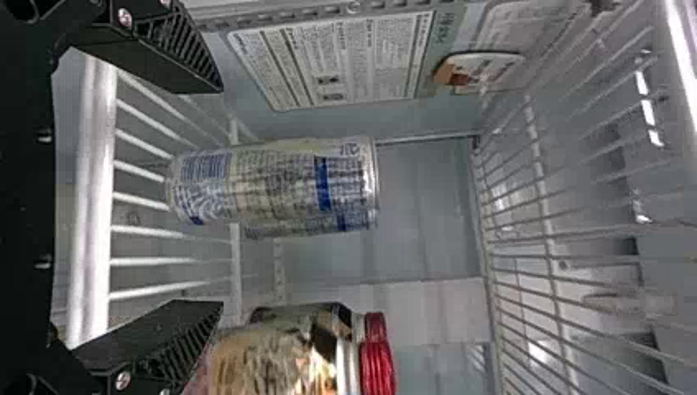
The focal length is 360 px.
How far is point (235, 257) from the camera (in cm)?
32.8
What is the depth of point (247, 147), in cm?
23.4
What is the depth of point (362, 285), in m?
0.48
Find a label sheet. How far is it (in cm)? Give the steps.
Position in the image: (337, 66)
Endpoints: (246, 70), (423, 53)
Apparent size = √((423 - 246)² + (70 - 53)²) = 178 px
Actual size ≈ 14.1 cm
Depth = focal length × actual size / apparent size = 360 × 14.1 / 178 = 28.5 cm
